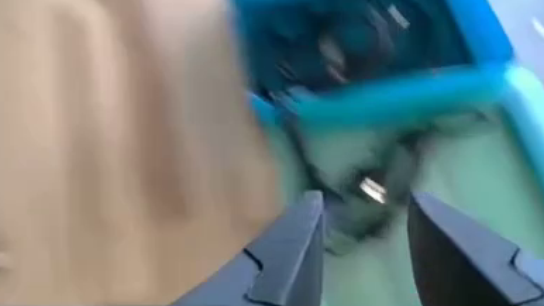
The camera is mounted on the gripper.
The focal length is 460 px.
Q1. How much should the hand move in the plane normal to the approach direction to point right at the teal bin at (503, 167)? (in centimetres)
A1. 16.2 centimetres right; 13.6 centimetres down

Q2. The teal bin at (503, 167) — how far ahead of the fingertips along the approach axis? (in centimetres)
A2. 31.4 centimetres

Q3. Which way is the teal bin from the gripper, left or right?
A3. right

